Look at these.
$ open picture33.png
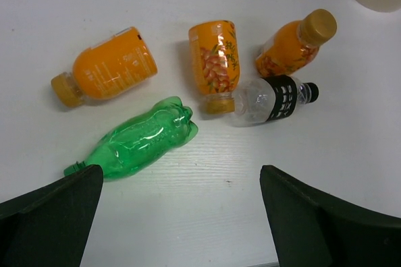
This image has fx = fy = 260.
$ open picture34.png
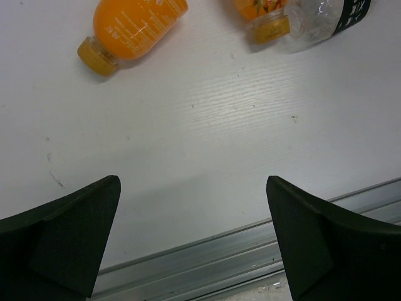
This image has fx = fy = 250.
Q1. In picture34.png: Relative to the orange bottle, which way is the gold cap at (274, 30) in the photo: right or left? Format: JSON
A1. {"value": "right"}

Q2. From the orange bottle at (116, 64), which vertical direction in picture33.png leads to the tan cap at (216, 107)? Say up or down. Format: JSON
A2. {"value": "down"}

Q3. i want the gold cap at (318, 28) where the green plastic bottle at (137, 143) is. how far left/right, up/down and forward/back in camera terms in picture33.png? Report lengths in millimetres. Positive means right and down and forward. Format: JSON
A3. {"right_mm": -213, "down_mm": 136, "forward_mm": -10}

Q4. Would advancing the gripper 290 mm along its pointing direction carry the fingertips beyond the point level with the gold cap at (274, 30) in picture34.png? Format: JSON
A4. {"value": true}

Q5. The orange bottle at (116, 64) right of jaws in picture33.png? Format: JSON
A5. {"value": false}

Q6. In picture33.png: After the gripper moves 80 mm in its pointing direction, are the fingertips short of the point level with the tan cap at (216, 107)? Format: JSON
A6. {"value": true}

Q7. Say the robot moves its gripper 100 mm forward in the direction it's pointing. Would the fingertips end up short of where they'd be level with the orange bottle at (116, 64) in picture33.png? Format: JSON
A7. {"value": true}

